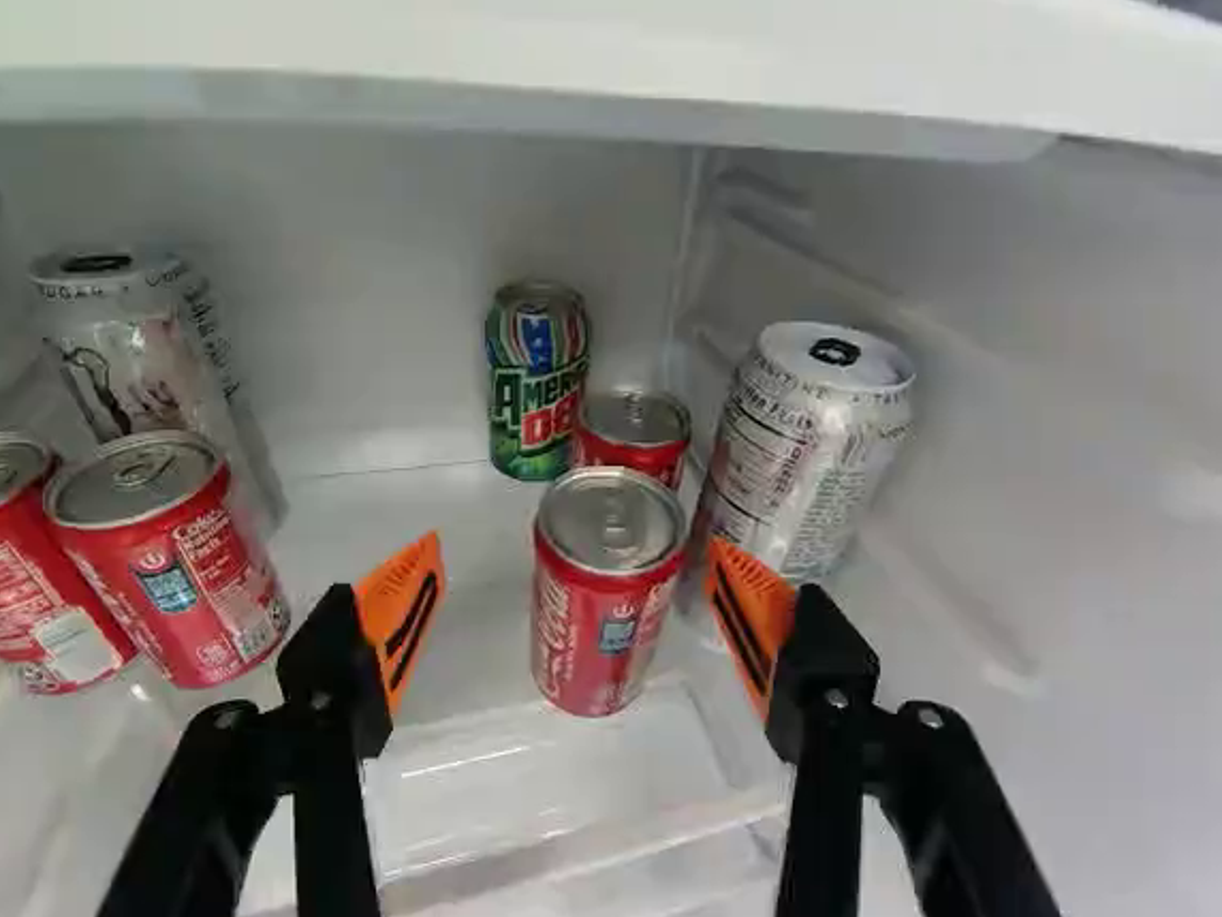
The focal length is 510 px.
If the gripper were directly over the gripped can at x=609, y=531 but should be over the small red can at x=144, y=520, which way should it shift to correct the error, left or right?
[A] left
[B] right
A
Would rotating the camera to the left push the small red can at x=144, y=520 further from the centre of view?
[A] yes
[B] no
B
If someone wrongly assumed the small red can at x=144, y=520 and the green can at x=539, y=321 were equally far from the camera, would they overestimate or underestimate how big the small red can at x=144, y=520 is compared with the green can at x=539, y=321?
[A] underestimate
[B] overestimate
B
Would it be accurate to say the green can at x=539, y=321 is farther from the camera than the gripped can at x=609, y=531?
[A] yes
[B] no
A
Scanning this photo from bottom to top, which of the gripped can at x=609, y=531 or the green can at x=539, y=321 do you reach last?
[A] the green can
[B] the gripped can
A
